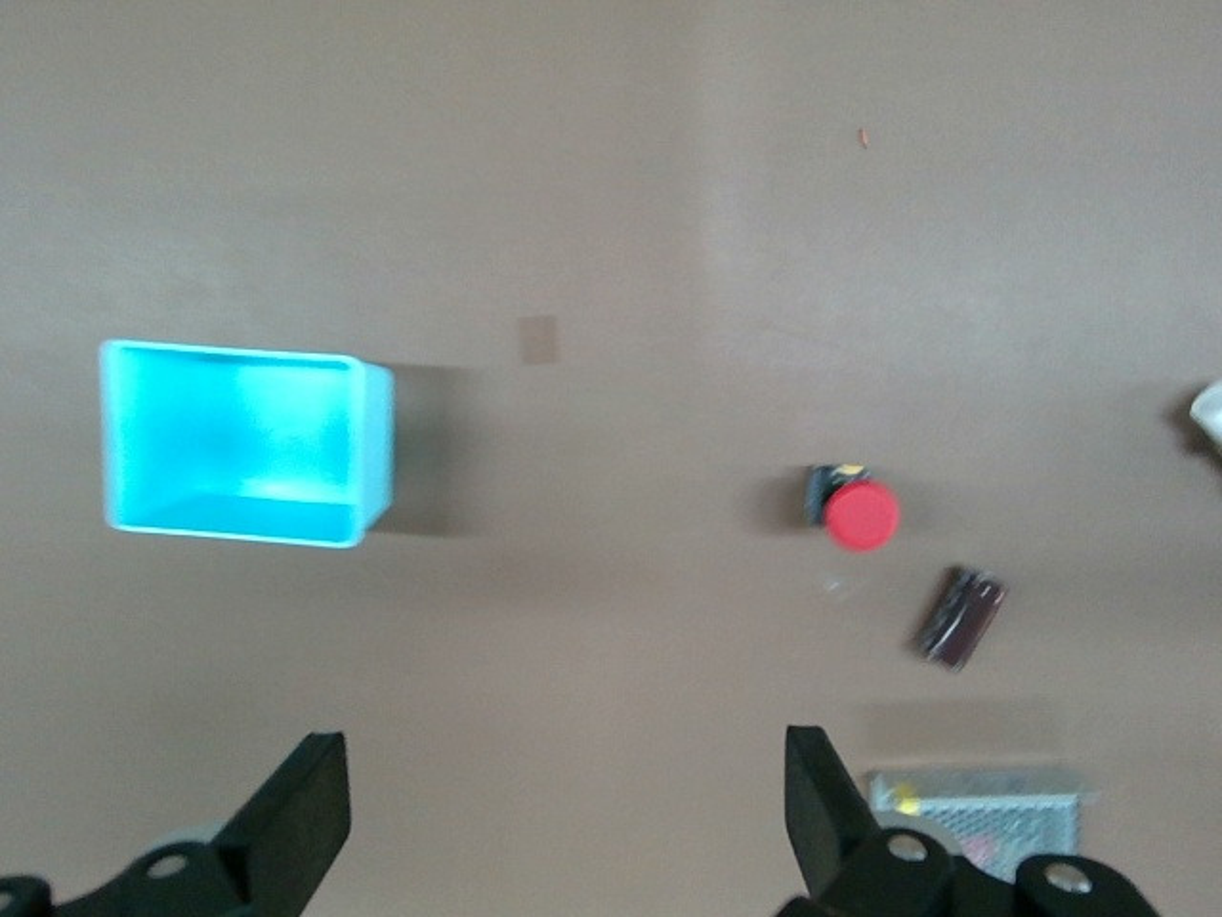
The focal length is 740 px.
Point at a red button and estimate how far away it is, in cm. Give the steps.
Position in the image: (863, 511)
Edge pixels: (825, 516), (898, 516)
Size in pixels = 898 - 825 = 73 px
True size ≈ 3.9 cm
Distance = focal length · true size / size in pixels = 740 · 3.9 / 73 = 39.5 cm
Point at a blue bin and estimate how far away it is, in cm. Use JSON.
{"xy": [226, 444], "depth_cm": 48.2}
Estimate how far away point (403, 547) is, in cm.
48.8
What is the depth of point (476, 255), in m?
0.459
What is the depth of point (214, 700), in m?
0.509
